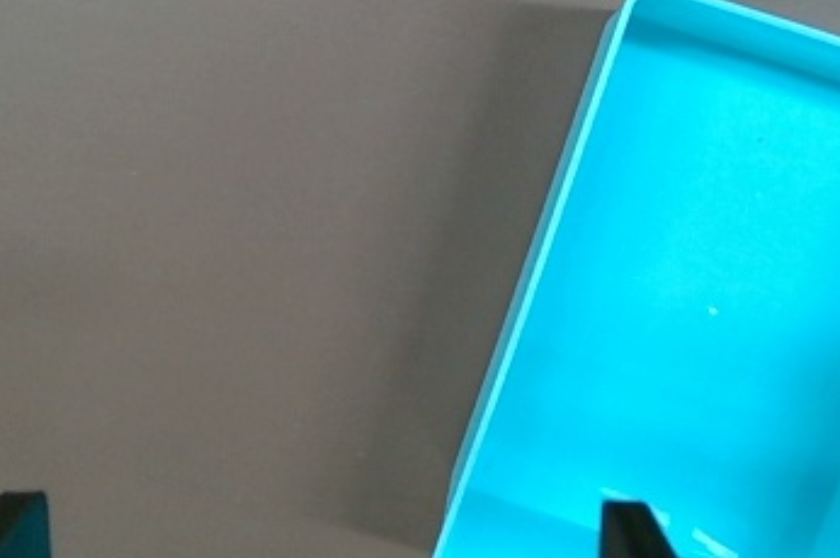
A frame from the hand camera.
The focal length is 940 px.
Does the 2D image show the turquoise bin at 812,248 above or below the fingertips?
above

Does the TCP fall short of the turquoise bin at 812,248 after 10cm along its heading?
yes

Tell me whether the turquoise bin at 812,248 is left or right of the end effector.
right

